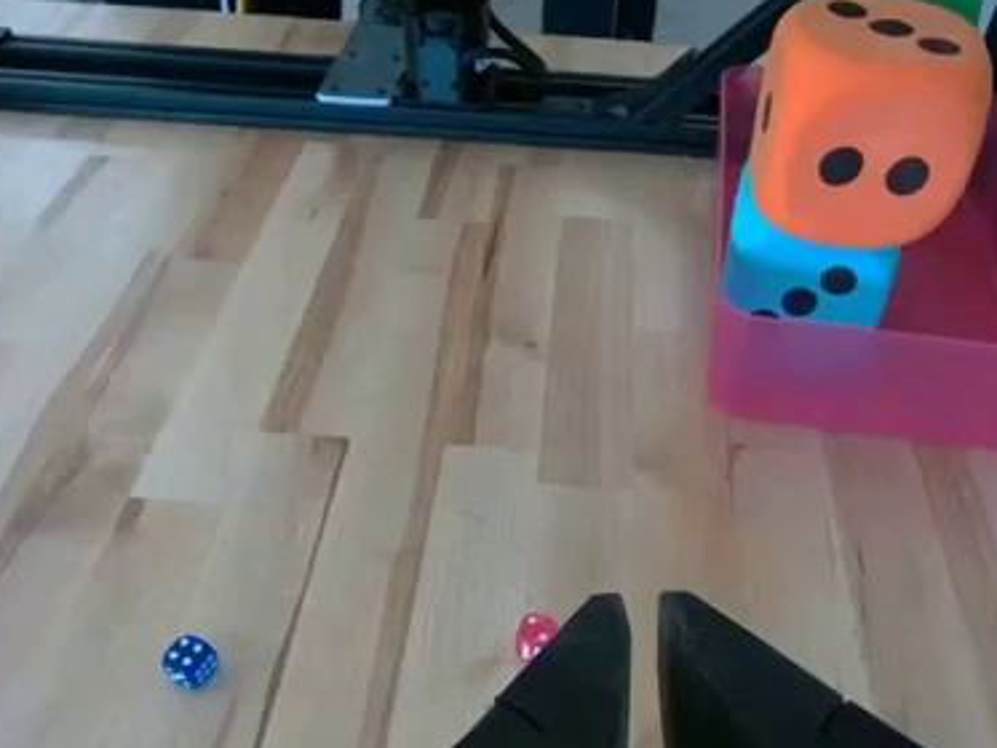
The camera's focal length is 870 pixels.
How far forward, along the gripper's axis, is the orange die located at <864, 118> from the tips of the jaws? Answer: Looks like 262 mm.
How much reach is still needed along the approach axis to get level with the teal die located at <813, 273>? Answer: Around 304 mm forward.
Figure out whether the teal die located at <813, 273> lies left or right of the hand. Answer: The answer is right.
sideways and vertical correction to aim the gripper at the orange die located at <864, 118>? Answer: Move the gripper 104 mm to the right and 70 mm up.
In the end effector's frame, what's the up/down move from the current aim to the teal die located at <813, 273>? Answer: I'd say 6 mm up.
